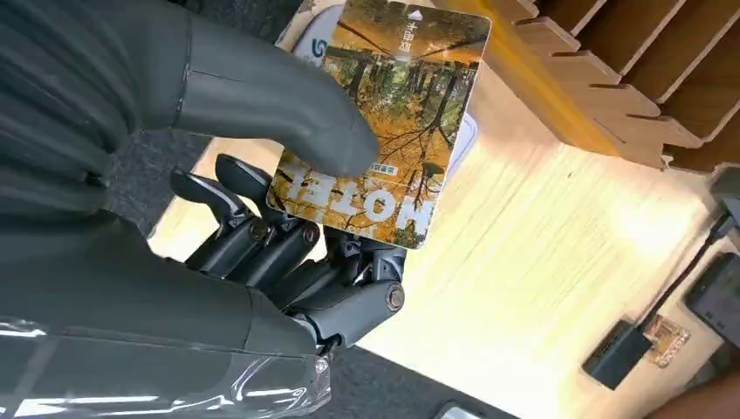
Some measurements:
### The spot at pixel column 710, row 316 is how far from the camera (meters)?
0.425 m

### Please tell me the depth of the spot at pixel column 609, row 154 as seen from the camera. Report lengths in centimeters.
25.9 cm

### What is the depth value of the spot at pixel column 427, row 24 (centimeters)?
12.5 cm

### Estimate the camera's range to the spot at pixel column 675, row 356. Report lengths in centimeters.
45.4 cm

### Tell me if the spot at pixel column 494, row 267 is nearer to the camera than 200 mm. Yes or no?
No

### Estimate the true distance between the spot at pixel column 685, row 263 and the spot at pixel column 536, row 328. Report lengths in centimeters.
19.3 cm

